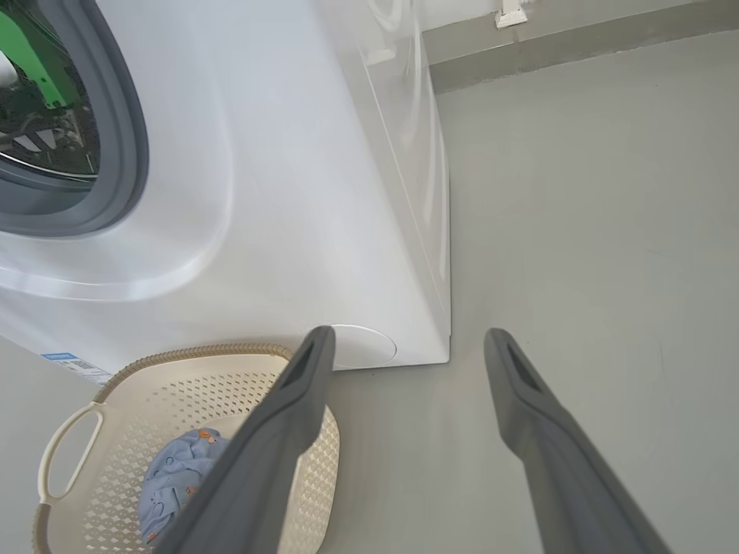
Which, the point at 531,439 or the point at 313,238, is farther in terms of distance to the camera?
the point at 313,238

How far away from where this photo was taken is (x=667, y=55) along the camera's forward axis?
705mm

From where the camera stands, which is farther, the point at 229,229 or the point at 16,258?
the point at 16,258

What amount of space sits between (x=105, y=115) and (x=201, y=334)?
25.6 cm

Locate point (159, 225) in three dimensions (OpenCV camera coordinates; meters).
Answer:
(-0.178, -0.043, 0.333)

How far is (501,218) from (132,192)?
477mm

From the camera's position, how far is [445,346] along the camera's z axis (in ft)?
1.355

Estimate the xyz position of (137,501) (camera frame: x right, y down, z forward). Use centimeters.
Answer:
(-26.7, 25.9, 44.5)

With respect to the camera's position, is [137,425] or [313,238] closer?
[313,238]

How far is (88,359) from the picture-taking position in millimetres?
541

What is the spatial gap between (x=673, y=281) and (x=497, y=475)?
30.8cm

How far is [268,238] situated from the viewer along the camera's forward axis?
0.991ft

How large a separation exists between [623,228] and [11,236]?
2.279 feet

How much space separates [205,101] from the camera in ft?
0.757

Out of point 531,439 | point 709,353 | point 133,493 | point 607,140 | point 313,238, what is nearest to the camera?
point 531,439

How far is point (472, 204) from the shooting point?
2.037 ft

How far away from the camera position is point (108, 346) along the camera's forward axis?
0.494 meters

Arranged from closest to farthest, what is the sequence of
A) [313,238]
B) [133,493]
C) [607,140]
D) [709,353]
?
[313,238] → [709,353] → [133,493] → [607,140]

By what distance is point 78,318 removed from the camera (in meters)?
0.441

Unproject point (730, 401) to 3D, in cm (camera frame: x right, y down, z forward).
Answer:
(34.5, 11.9, 33.0)

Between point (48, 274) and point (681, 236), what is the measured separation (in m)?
0.734

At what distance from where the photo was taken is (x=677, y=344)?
37.8 cm

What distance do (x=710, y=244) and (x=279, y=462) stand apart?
0.574 metres
